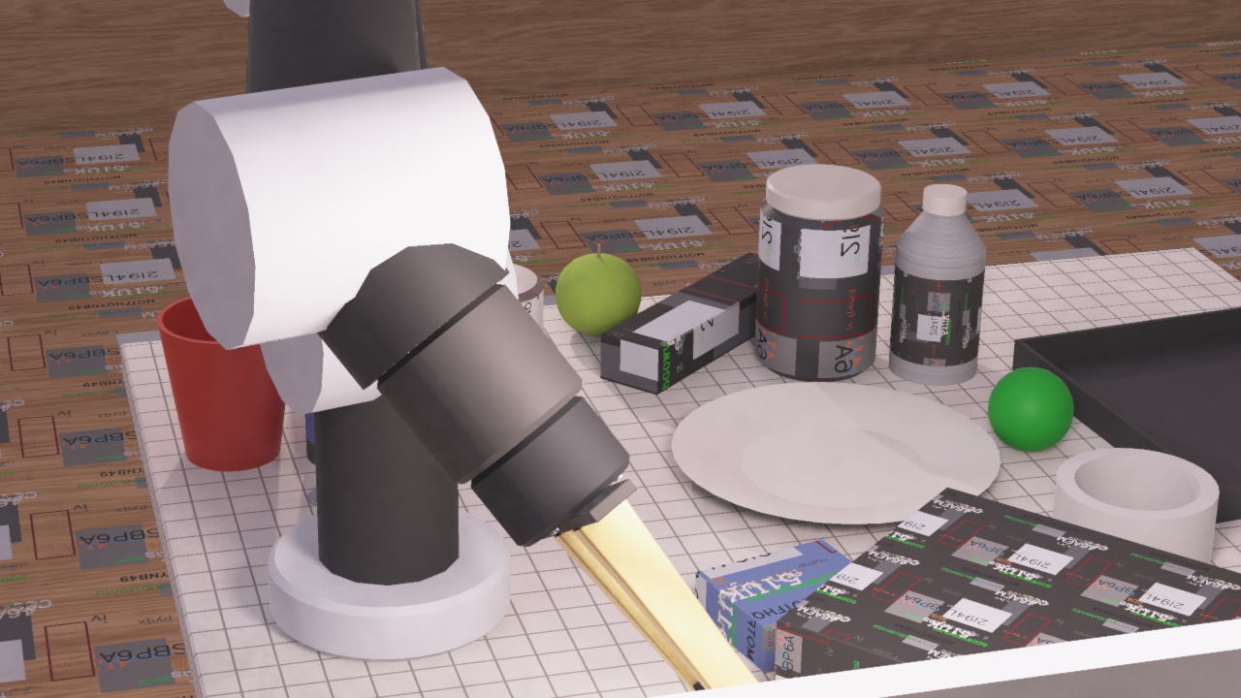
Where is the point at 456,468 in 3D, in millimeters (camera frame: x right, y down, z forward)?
(-71, 51, 1062)

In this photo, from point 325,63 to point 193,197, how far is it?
8.9cm

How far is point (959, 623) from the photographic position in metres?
1.270

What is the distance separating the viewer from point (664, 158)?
4.796m

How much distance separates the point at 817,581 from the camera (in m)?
1.423

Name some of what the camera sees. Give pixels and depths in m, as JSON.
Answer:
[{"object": "bottle", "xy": [938, 293], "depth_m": 1.723}]

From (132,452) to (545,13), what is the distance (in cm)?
183.9

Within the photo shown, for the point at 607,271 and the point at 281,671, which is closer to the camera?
the point at 281,671

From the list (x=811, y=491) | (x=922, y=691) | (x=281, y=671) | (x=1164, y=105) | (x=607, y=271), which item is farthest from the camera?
(x=1164, y=105)

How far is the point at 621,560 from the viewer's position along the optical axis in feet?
3.466

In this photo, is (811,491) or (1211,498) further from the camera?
(811,491)

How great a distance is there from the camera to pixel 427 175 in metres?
1.040

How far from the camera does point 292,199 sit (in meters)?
1.013

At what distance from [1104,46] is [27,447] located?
287.5 cm

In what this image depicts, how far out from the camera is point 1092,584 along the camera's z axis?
131.1cm

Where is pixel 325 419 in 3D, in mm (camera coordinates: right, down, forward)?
(-164, 39, 1372)

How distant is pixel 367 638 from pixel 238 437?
0.861 feet

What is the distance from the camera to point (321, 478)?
1395 mm
